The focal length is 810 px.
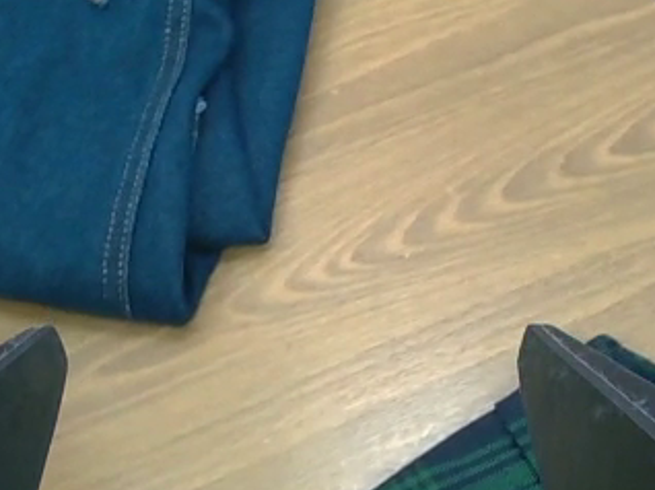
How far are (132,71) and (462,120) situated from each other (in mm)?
140

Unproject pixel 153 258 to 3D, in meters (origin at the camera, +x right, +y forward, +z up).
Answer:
(-0.063, 0.290, -0.005)

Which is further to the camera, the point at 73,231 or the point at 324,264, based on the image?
the point at 324,264

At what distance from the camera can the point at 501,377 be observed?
305 mm

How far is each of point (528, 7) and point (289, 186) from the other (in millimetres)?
139

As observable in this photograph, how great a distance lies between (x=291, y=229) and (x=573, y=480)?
221 mm

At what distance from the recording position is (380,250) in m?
0.327

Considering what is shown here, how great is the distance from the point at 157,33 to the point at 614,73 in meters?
0.197

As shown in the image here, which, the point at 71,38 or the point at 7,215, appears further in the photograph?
the point at 71,38

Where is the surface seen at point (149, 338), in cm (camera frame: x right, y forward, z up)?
(-7.0, 31.8, -3.7)

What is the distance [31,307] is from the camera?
1.066 feet

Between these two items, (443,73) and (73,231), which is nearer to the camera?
(73,231)

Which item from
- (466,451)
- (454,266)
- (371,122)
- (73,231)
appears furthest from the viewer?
(371,122)

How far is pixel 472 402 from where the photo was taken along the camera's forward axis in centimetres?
30.1

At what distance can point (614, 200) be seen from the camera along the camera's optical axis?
329 millimetres

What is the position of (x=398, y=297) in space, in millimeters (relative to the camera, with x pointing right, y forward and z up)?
(28, 319, -21)

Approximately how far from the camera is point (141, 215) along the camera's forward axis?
0.966 feet

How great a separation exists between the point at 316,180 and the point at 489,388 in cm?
11.0

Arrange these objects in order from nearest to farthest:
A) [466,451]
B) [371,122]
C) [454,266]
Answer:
[466,451] < [454,266] < [371,122]

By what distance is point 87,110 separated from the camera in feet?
1.064

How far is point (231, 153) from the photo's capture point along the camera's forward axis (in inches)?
12.47

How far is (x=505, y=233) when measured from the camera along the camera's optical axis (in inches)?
12.85

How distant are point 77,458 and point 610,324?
0.208 m
